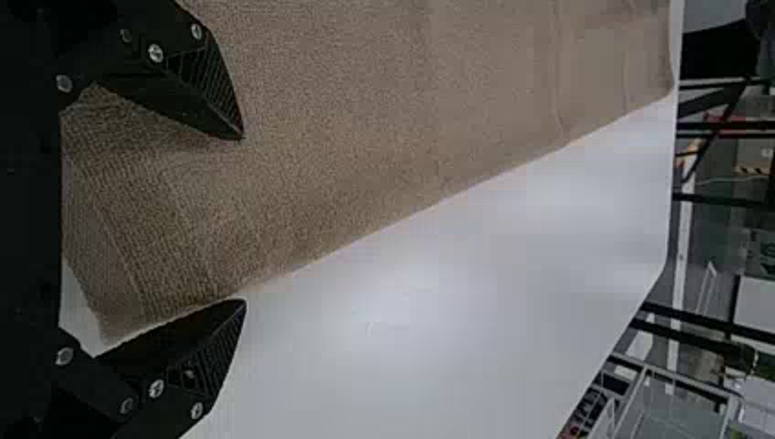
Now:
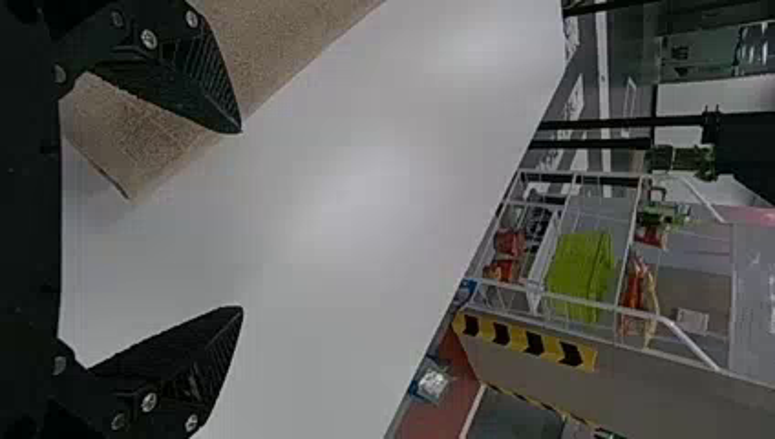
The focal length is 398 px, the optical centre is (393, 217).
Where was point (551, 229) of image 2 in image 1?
[604, 417]
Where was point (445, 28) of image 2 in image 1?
[554, 219]
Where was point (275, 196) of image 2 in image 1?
[306, 414]
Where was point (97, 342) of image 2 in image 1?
out of view
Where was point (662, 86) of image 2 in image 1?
[746, 280]
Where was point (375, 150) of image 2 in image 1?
[445, 355]
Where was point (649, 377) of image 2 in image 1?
out of view
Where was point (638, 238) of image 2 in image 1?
out of view
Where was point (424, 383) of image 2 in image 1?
out of view
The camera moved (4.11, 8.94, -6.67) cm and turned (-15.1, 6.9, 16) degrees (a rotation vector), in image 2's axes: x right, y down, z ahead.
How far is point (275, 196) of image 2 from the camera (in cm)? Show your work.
In image 1: (306, 414)
Lens distortion: small
With the camera's turn undone = (306, 414) rotated by (15.1, -6.9, -16) degrees = (306, 321)
Parallax in y = 321 - 196 = 125 px
Pixels from centre = 321 - 217 = 104 px
Depth = (focal length · move down - pixels from centre · move ahead) / parallax = (398 · 8.94 - 104 · (-6.67)) / 125 = (3558.12 - (-693.68)) / 125 = 4251.8 / 125 = 34.0 cm
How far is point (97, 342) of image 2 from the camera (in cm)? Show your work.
In image 1: out of view, so can't triangulate
Depth by eye ≈ 24.2 cm
